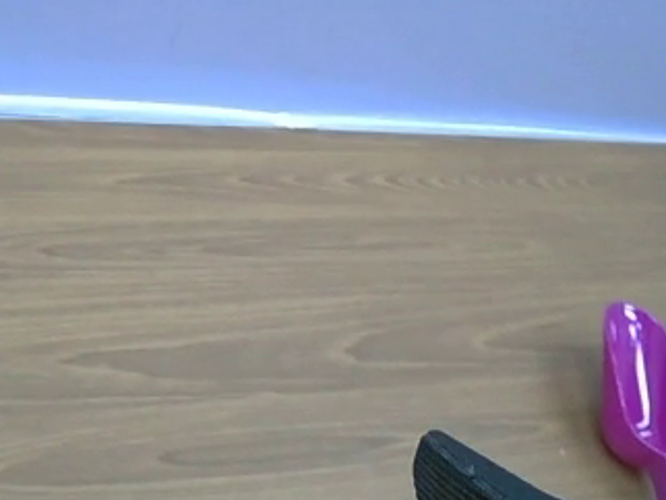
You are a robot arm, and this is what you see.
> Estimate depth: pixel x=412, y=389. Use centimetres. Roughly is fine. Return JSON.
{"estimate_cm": 55}
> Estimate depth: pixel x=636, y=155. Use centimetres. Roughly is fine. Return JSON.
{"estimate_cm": 85}
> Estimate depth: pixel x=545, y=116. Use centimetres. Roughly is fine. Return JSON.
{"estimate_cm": 83}
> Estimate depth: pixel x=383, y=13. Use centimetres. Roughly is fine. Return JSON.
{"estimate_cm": 69}
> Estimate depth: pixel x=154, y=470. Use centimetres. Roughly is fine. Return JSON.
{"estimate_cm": 45}
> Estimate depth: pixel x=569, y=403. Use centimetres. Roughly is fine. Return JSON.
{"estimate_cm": 59}
